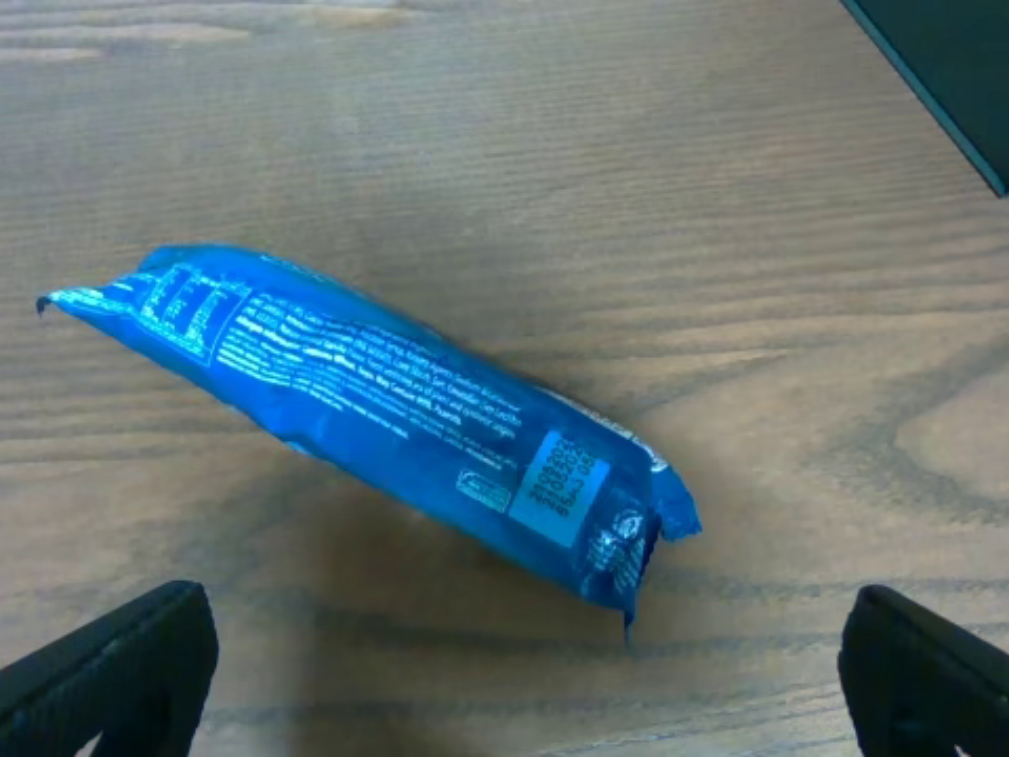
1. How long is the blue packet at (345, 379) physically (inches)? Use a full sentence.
Lengthwise, the blue packet at (345, 379) comes in at around 6.1 in.
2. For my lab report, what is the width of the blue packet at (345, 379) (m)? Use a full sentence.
To fit around the blue packet at (345, 379), the fingers should spread 0.043 m.
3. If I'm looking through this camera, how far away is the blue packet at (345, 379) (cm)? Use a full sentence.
The distance between the lens and the blue packet at (345, 379) is 17.6 cm.
